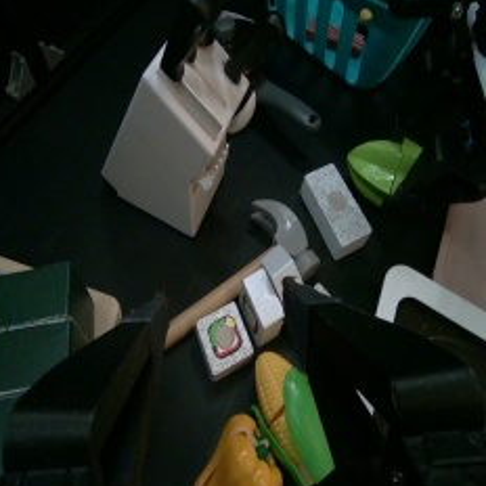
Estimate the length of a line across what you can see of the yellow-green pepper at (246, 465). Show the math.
Actual size ≈ 5.1 cm
Endpoints: (206, 465), (275, 465)
Apparent size = 275 - 206 = 69 px
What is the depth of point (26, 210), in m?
0.34
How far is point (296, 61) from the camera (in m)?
0.43
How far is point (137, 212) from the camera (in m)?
0.34
